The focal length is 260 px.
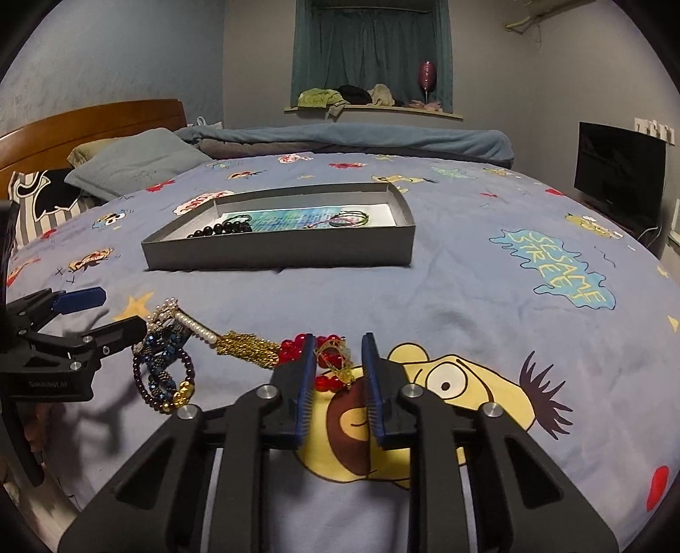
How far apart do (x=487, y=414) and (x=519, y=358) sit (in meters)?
0.095

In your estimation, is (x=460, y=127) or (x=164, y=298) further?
(x=460, y=127)

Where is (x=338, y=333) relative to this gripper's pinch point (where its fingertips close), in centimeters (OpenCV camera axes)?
(0.0, -0.4, 2.5)

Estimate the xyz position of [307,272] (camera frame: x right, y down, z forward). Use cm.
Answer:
(-2.4, -0.5, 21.8)

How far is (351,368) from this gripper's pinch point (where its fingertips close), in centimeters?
1.5

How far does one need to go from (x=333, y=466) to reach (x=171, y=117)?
206.7 cm

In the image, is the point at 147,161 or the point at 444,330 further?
the point at 147,161

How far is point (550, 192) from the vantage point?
570 mm

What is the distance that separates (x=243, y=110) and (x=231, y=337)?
2656 millimetres

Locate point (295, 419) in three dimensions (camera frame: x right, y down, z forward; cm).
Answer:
(-1.2, 4.0, 6.7)

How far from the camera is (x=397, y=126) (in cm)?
111.4

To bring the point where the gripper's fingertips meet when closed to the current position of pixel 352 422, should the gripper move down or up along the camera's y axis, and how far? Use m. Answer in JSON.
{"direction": "down", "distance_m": 0.031}

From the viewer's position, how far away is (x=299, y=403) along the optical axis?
0.073 metres

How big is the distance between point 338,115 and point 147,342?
2.409m

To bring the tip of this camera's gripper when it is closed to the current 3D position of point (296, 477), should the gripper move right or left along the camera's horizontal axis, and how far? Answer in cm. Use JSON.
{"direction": "left", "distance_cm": 1.9}

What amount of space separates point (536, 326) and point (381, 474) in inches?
5.73

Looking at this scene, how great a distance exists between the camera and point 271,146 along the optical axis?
1144mm

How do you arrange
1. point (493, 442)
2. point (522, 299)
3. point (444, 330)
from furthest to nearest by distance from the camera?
point (522, 299) → point (444, 330) → point (493, 442)

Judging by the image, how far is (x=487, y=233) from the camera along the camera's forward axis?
0.283 m

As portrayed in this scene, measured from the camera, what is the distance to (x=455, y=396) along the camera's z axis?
113 mm

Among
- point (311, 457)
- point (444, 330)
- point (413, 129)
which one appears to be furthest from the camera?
point (413, 129)

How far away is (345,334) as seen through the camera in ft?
0.504

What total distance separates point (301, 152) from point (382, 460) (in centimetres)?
128.6

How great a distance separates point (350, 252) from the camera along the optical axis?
21.9 cm

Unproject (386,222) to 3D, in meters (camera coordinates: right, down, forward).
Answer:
(0.062, -0.070, 0.316)

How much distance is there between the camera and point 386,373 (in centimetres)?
9.0

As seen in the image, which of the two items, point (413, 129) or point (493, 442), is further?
point (413, 129)
